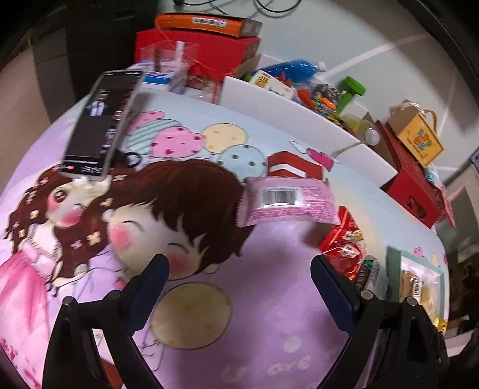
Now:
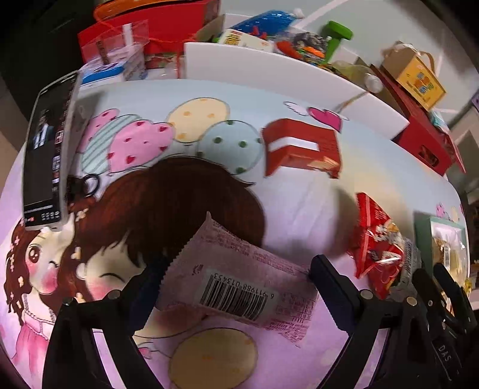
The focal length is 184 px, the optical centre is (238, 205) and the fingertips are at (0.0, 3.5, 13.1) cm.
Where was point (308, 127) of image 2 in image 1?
[302, 161]
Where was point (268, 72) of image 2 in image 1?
[283, 115]
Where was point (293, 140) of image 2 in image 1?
[288, 166]
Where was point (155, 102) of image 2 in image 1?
[194, 117]
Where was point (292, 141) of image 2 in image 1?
[287, 167]
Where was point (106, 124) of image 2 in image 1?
[153, 120]
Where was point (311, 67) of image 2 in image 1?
[317, 117]
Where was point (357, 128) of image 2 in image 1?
[345, 170]
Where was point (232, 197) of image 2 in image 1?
[236, 197]
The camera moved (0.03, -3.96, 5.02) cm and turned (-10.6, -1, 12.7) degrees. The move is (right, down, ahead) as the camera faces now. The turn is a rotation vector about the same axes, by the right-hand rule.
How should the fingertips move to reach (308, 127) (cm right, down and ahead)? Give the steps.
In image 1: (302, 161)
Lens distortion: too large to triangulate
Depth ≈ 15.0 cm
Right of the camera ≈ 6.5 cm
Down from the camera ≈ -7.2 cm
From the fingertips = (right, down, depth) - fingertips = (6.5, -7.2, 15.0) - (0.0, 3.5, 13.1) = (6.5, -10.7, 1.9) cm
Between the fingers? no
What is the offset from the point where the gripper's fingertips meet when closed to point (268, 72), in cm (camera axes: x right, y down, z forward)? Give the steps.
In image 1: (283, 115)
Lens distortion: too large to triangulate
Depth ≈ 20.3 cm
Right of the camera ≈ 4.2 cm
Down from the camera ≈ -18.4 cm
From the fingertips = (right, down, depth) - fingertips = (4.2, -18.4, 20.3) - (0.0, 3.5, 13.1) = (4.2, -21.9, 7.2) cm
Between the fingers? no
